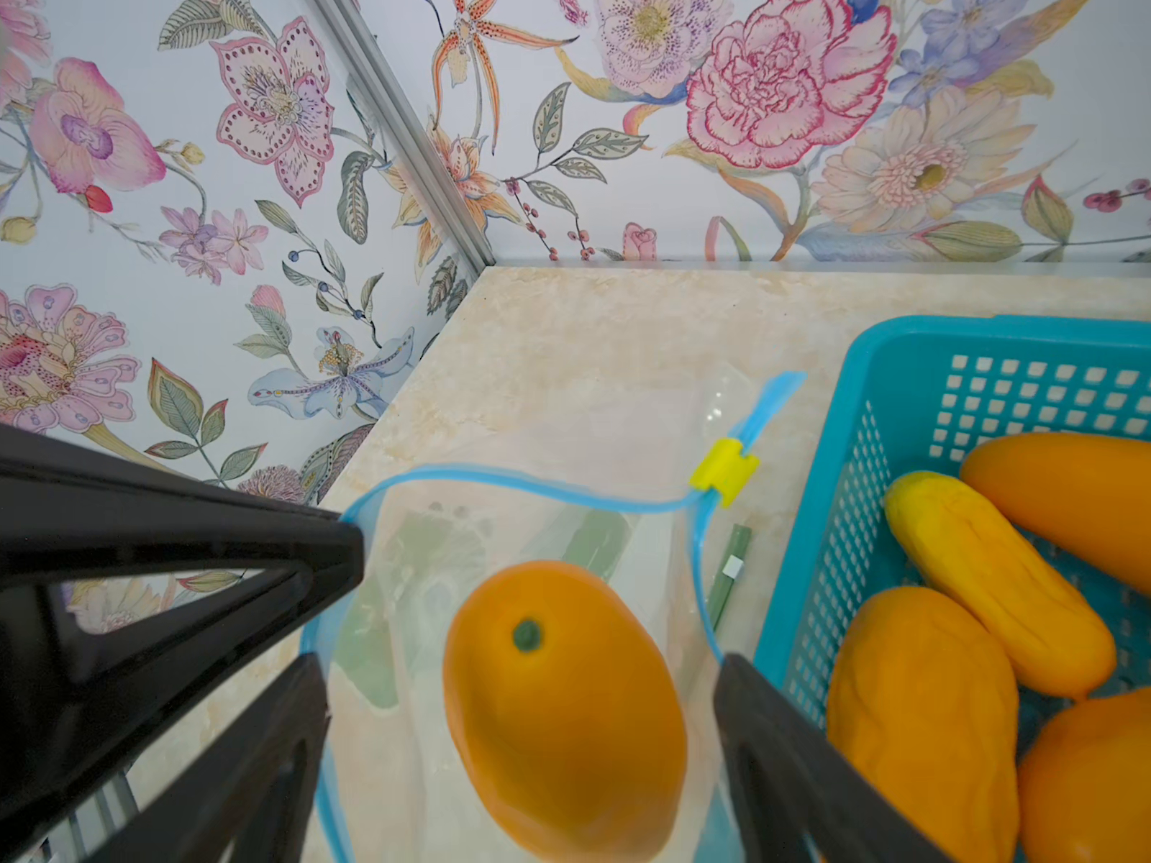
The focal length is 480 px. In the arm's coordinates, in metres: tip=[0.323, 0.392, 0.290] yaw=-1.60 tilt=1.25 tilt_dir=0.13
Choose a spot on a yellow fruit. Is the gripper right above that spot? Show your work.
Yellow fruit: pixel (962, 544)
Spot straight below the gripper: (546, 699)
Offset right in the image: about 0.155 m
Offset up in the image: about 0.104 m
Image right, in the arm's axes = (cos(yaw), sin(yaw)) = (cos(-1.60), sin(-1.60)) = (-0.029, -1.000)
Image up, in the arm's axes = (-sin(yaw), cos(yaw)) = (1.000, -0.029)
Move = offset right * image right + offset up * image up = 0.155 * (-0.029, -1.000) + 0.104 * (1.000, -0.029) = (0.100, -0.158) m
Target = tip + move = (0.323, 0.392) + (0.100, -0.158) = (0.423, 0.234) m
Length of the move = sqrt(0.100^2 + (-0.158)^2) = 0.187 m
Lined up (within 0.02 m)? 0.187 >= 0.02, so no
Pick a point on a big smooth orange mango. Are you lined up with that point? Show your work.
Big smooth orange mango: pixel (1077, 475)
Spot straight below the gripper: (546, 699)
Offset right in the image: about 0.210 m
Offset up in the image: about 0.120 m
Image right, in the arm's axes = (cos(yaw), sin(yaw)) = (cos(-1.60), sin(-1.60)) = (-0.029, -1.000)
Image up, in the arm's axes = (-sin(yaw), cos(yaw)) = (1.000, -0.029)
Move = offset right * image right + offset up * image up = 0.210 * (-0.029, -1.000) + 0.120 * (1.000, -0.029) = (0.114, -0.213) m
Target = tip + move = (0.323, 0.392) + (0.114, -0.213) = (0.437, 0.179) m
Length of the move = sqrt(0.114^2 + (-0.213)^2) = 0.242 m
Lined up (within 0.02 m)? 0.242 >= 0.02, so no
